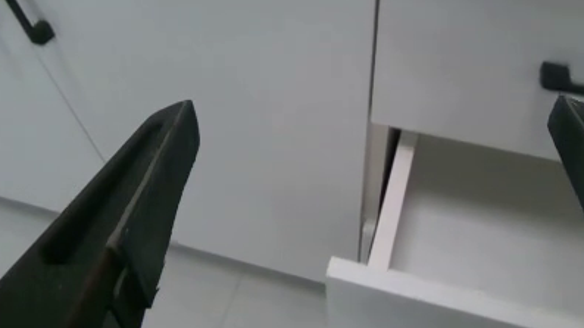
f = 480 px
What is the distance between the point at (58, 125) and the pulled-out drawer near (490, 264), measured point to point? about 544 mm
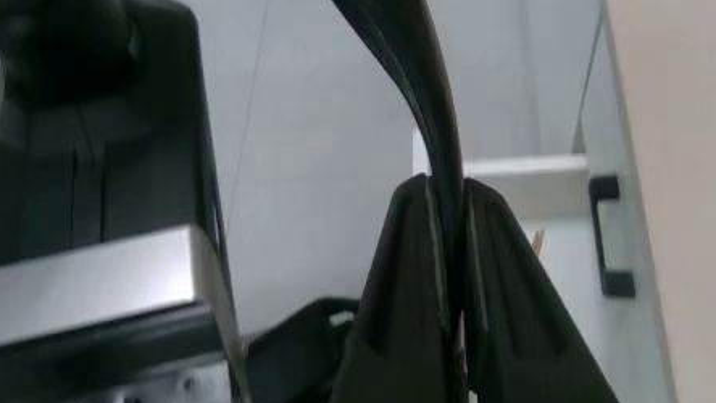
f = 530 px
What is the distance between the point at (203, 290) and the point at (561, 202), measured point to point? about 460 mm
